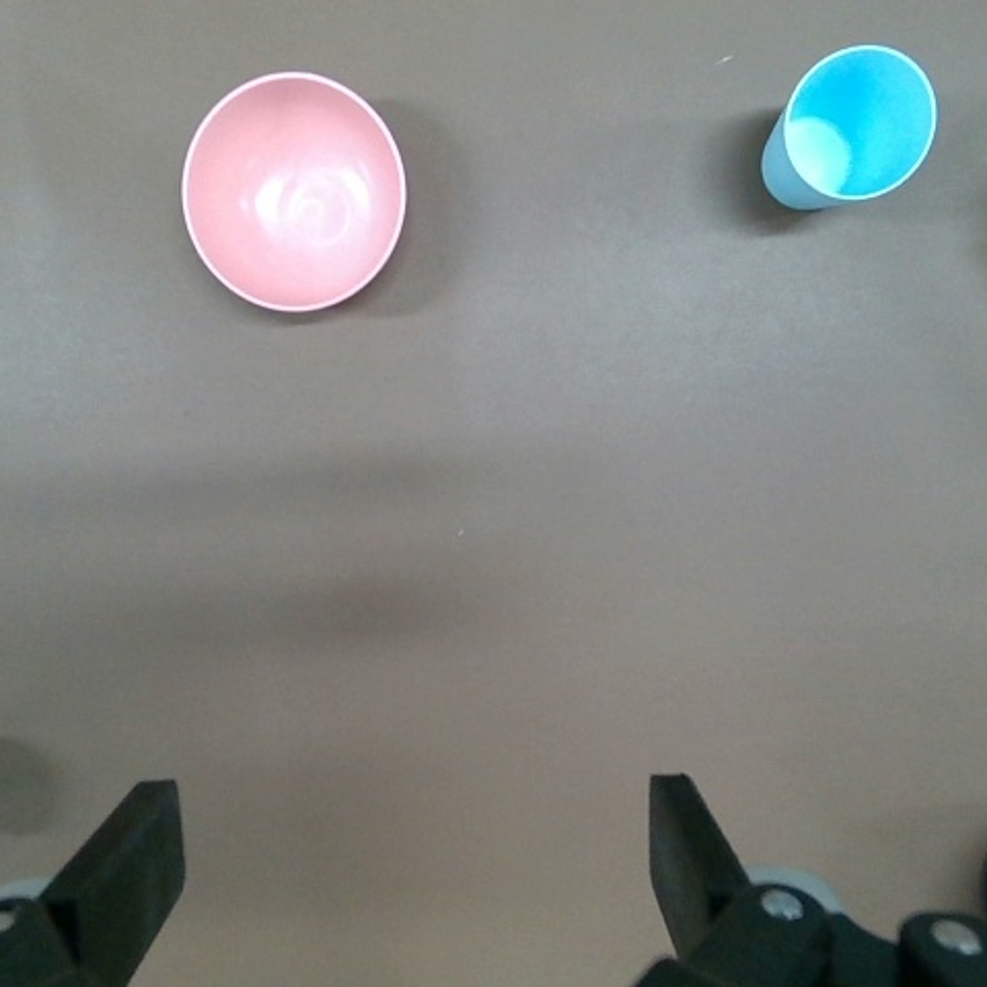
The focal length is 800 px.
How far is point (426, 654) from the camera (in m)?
0.554
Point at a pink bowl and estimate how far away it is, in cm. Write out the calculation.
Position in the image: (295, 184)
Opposite edges: (212, 110), (375, 273)
Span in the image = sqrt((375 - 212)^2 + (273 - 110)^2) = 231 px
Physical span ≈ 13.1 cm
Distance from the camera = focal length * physical span / span in the image = 800 * 13.1 / 231 = 45.4 cm
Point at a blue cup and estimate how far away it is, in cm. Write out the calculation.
Position in the image: (858, 124)
Opposite edges: (788, 101), (917, 166)
Span in the image = sqrt((917 - 788)^2 + (166 - 101)^2) = 144 px
Physical span ≈ 8.0 cm
Distance from the camera = focal length * physical span / span in the image = 800 * 8.0 / 144 = 44.4 cm
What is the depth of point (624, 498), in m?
0.524
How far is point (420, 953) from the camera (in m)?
0.595
